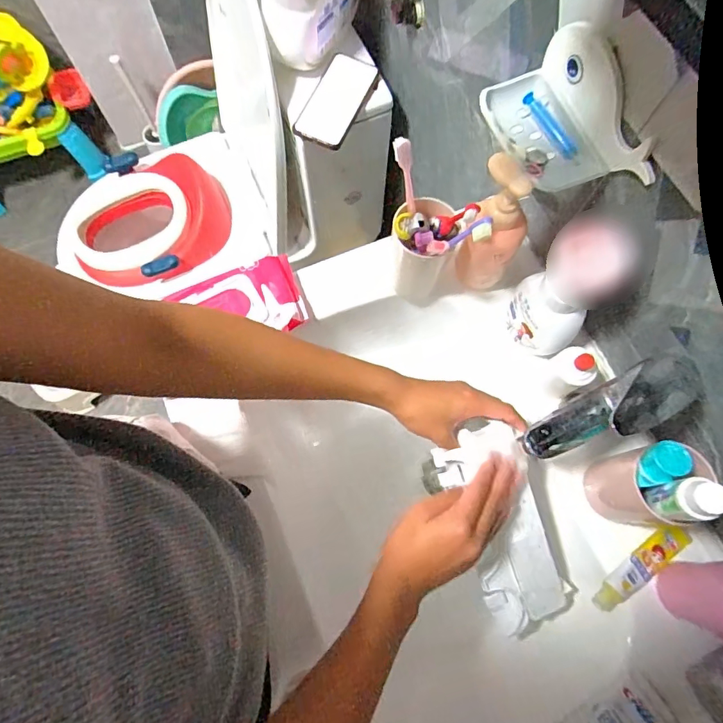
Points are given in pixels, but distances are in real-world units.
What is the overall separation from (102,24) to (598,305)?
4.477 ft

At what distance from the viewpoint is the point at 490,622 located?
0.545 meters

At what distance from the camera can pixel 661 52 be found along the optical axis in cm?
34.3

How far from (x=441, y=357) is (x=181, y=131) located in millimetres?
1165

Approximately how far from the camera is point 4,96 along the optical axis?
48.47 inches

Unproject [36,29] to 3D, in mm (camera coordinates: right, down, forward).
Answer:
(-836, -854, 1182)

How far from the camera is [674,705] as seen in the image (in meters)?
0.432

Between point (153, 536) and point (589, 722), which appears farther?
point (589, 722)

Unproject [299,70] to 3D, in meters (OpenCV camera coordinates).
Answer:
(-0.093, -0.430, 0.680)

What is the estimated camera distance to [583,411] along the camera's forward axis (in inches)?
16.45

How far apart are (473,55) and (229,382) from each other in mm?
495

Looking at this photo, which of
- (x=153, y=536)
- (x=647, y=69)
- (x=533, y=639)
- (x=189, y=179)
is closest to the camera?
(x=153, y=536)

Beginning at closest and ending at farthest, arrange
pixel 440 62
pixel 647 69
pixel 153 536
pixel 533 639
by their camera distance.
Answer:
pixel 153 536 → pixel 647 69 → pixel 533 639 → pixel 440 62

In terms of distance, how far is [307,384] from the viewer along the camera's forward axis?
1.298ft

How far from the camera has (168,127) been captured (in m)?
1.356

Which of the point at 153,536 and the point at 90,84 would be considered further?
the point at 90,84

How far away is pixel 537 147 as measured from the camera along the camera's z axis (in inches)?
17.43

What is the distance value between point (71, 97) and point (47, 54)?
0.377 feet

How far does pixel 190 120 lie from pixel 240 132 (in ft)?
1.309

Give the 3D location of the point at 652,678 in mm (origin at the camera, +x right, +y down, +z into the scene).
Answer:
(282, 307, 445)

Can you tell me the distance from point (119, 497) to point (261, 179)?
3.146ft

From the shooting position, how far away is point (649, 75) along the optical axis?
35.3 cm

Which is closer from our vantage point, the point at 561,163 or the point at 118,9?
the point at 561,163
